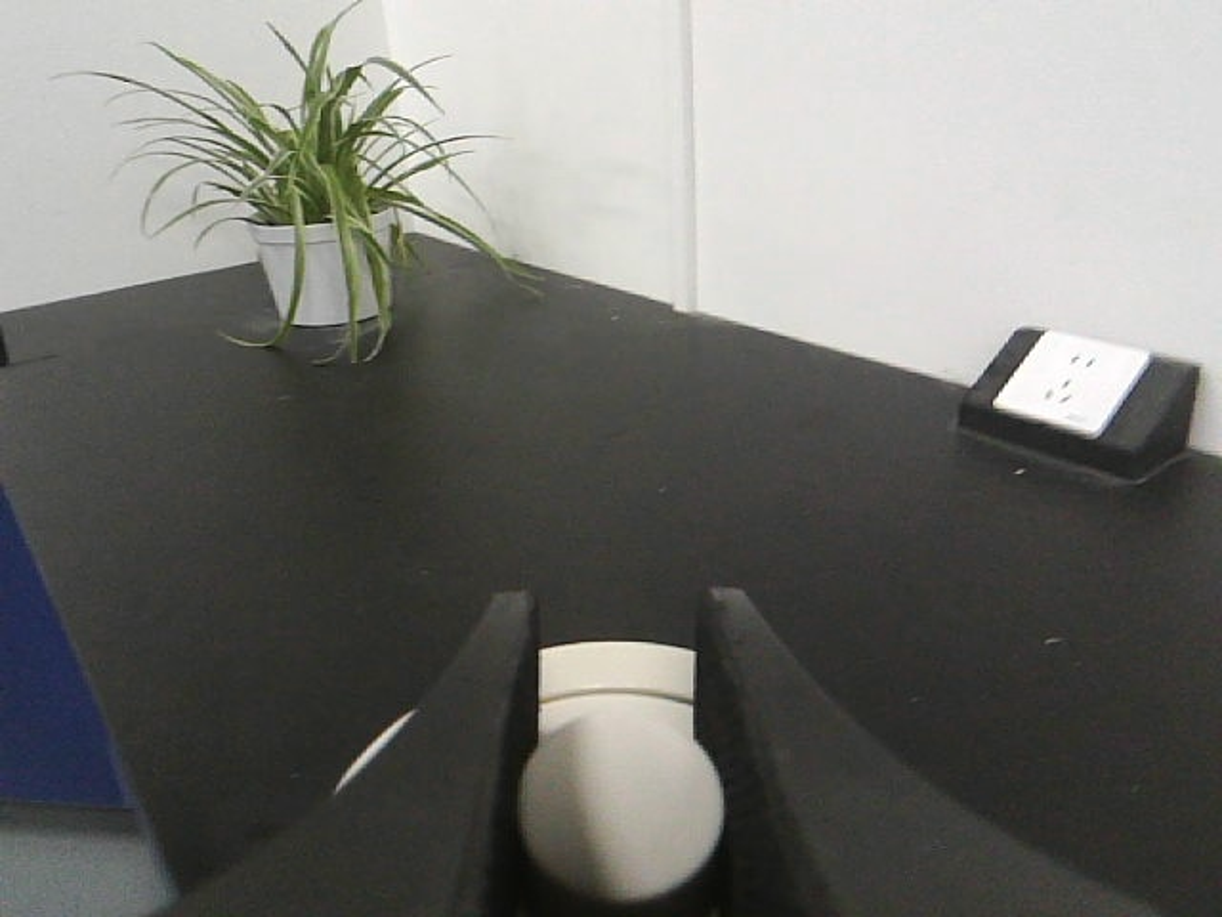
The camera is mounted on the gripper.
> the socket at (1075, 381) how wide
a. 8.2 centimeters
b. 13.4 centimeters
a
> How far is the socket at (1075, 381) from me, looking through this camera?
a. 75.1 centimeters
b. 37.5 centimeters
a
